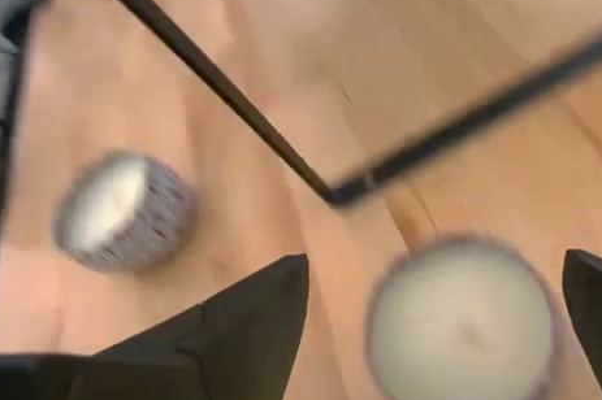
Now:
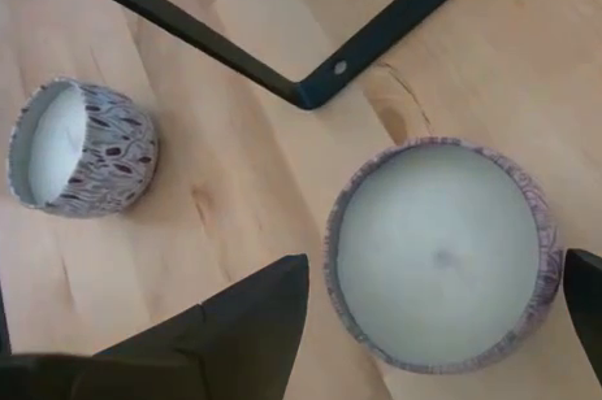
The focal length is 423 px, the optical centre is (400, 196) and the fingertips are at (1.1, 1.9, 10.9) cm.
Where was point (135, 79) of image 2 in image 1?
[184, 162]
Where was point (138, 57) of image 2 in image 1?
[190, 145]
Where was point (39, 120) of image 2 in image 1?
[91, 179]
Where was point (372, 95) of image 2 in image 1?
[392, 204]
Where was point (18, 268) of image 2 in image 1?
[14, 312]
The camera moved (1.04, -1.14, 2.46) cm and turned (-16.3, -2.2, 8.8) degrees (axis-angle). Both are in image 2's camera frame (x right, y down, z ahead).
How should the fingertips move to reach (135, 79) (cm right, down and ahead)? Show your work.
In image 1: (184, 162)
Lens distortion: small
With the camera's turn undone = (184, 162) rotated by (16.3, 2.2, -8.8) degrees = (181, 72)
Shift in x = 181 - 135 = 46 px
Pixels from centre = 181 - 400 = -219 px
Depth = (focal length * move right - pixels from centre * move ahead) / shift = (423 * 1.04 - (-219) * 2.46) / 46 = (439.92 - (-538.74)) / 46 = 978.66 / 46 = 21.3 cm
Right of the camera ≈ -13.5 cm
Down from the camera ≈ -5.9 cm
From the fingertips = (right, down, depth) - fingertips = (-13.5, -5.9, 21.3) - (1.1, 1.9, 10.9) = (-14.6, -7.8, 10.4) cm
Would the fingertips close on that exact spot? no
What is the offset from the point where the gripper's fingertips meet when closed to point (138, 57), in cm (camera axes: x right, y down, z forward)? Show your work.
In image 1: (190, 145)
Lens distortion: small
With the camera's turn undone = (190, 145) rotated by (16.3, 2.2, -8.8) degrees = (182, 52)
Shift in x = 182 - 138 = 44 px
Pixels from centre = 182 - 400 = -218 px
Depth = (focal length * move right - pixels from centre * move ahead) / shift = (423 * 1.04 - (-218) * 2.46) / 44 = (439.92 - (-536.28)) / 44 = 976.2 / 44 = 22.2 cm
Right of the camera ≈ -13.9 cm
Down from the camera ≈ -7.4 cm
From the fingertips = (right, down, depth) - fingertips = (-13.9, -7.4, 22.2) - (1.1, 1.9, 10.9) = (-15.0, -9.3, 11.3) cm
Would the fingertips close on that exact spot? no
